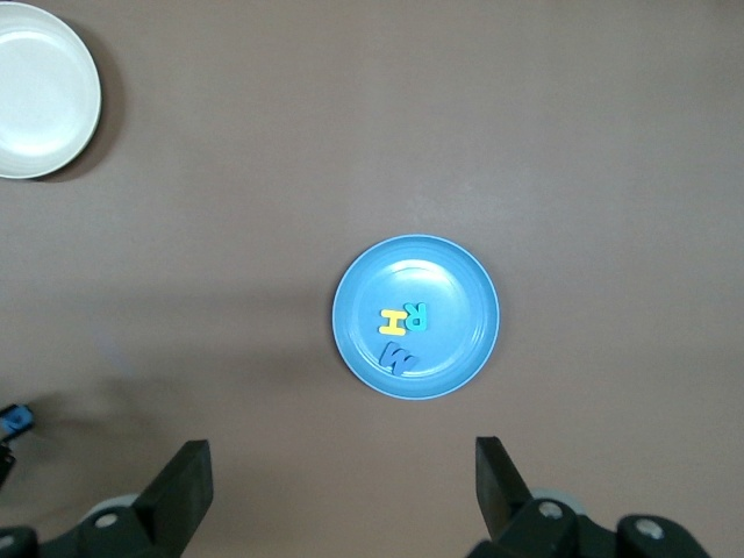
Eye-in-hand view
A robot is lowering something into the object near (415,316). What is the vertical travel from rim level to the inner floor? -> 1.6 centimetres
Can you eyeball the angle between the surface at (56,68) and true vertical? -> 87°
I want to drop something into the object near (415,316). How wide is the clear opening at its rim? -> 18.7 centimetres
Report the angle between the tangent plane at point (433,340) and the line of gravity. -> 89°
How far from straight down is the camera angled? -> 3°
